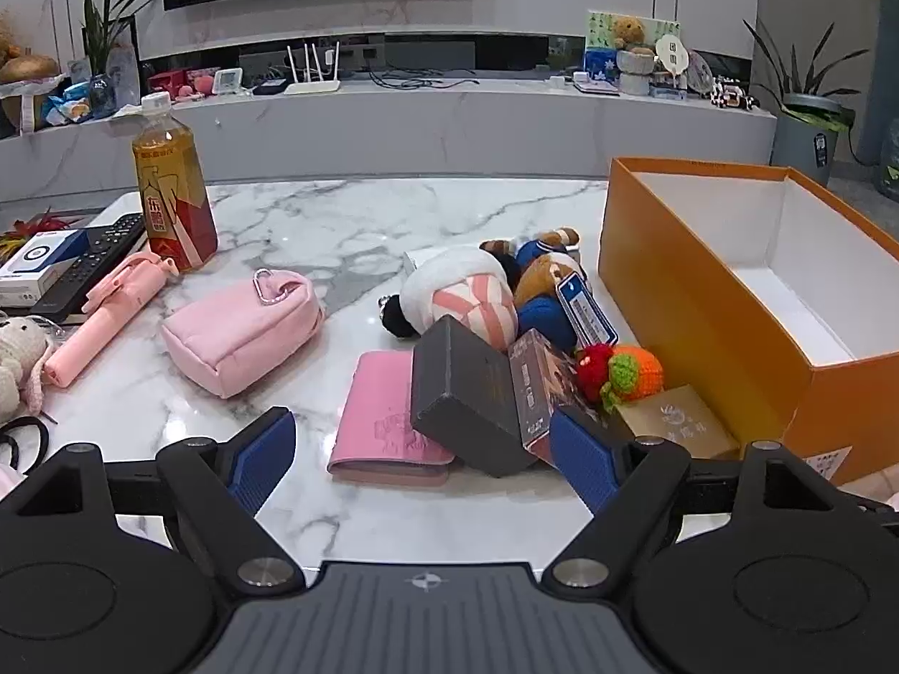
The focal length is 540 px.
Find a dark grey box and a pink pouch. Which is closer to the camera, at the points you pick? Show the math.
Dark grey box: pixel (467, 383), depth ~ 27.1 cm
Pink pouch: pixel (244, 329), depth ~ 34.6 cm
Compare the depths: 27.1 < 34.6
Answer: dark grey box
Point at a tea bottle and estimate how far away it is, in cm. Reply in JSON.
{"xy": [172, 189], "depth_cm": 43.6}
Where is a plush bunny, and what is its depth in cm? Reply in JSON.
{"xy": [0, 362], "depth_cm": 30.0}
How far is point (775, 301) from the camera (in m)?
0.433
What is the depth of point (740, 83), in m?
2.041
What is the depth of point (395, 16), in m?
1.906
